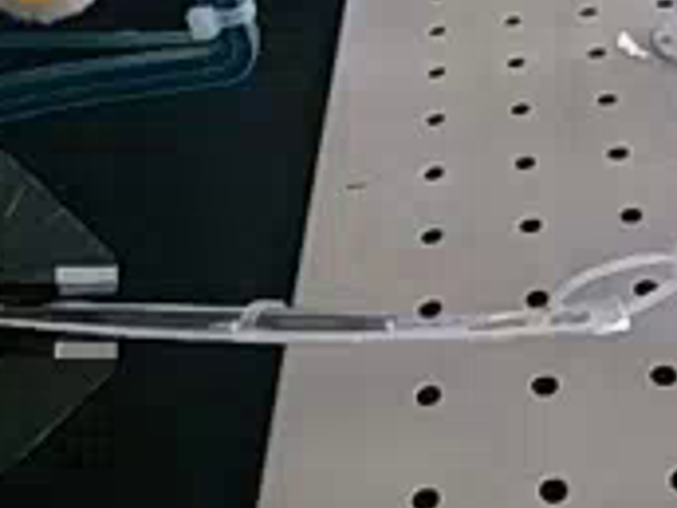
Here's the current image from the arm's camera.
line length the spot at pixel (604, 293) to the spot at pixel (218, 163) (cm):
17.9
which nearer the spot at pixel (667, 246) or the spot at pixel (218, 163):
spot at pixel (667, 246)
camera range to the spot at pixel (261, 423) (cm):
24.9
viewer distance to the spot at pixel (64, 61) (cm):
28.0
